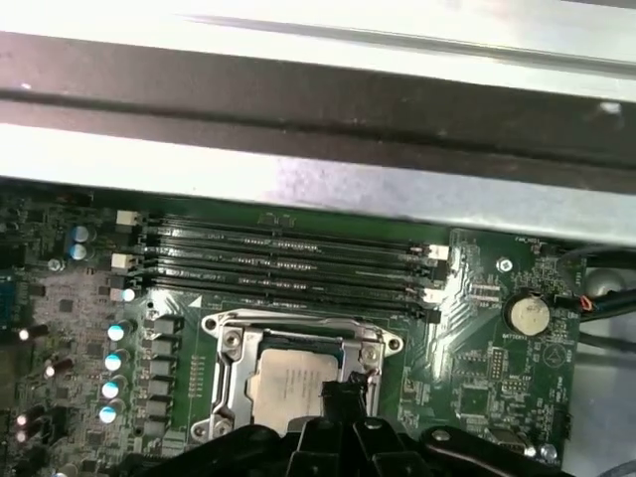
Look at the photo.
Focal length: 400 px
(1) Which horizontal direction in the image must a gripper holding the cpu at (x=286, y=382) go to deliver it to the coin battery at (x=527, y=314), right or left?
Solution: Right.
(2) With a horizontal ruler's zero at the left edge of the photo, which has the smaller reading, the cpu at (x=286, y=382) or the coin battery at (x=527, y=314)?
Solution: The cpu.
